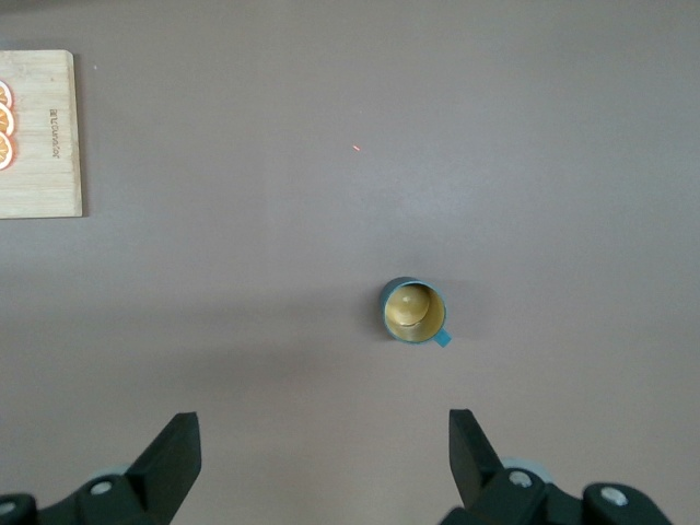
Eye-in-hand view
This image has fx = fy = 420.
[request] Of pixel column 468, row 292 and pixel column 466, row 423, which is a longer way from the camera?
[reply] pixel column 468, row 292
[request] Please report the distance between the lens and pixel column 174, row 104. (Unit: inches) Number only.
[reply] 24.3
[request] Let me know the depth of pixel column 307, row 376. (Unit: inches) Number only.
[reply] 25.3
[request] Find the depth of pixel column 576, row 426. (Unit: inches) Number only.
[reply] 25.3
